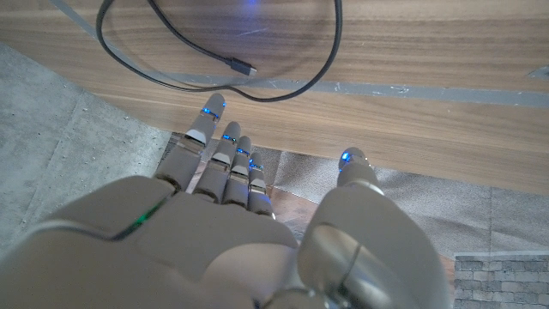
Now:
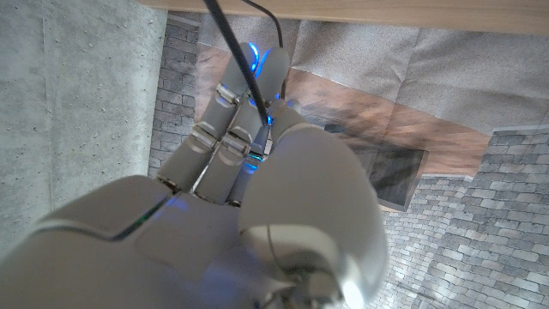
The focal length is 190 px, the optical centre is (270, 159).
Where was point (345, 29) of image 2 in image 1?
[317, 161]
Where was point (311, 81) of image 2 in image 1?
[291, 200]
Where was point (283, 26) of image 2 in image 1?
[267, 152]
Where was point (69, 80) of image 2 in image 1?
[60, 189]
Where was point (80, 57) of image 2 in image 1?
[79, 168]
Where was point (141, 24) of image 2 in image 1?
[146, 139]
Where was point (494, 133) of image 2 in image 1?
[456, 258]
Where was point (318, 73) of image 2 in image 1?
[297, 193]
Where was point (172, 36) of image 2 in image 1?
[172, 151]
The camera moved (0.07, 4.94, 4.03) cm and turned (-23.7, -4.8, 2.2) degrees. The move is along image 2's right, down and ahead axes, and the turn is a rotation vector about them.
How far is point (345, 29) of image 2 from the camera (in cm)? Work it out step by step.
Match in image 1: (317, 161)
Lens distortion: small, but non-square pixels can throw off triangulation
Depth ≈ 36.5 cm
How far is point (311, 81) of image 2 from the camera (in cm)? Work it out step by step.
Match in image 1: (291, 200)
Lens distortion: small, but non-square pixels can throw off triangulation
Depth ≈ 39.5 cm
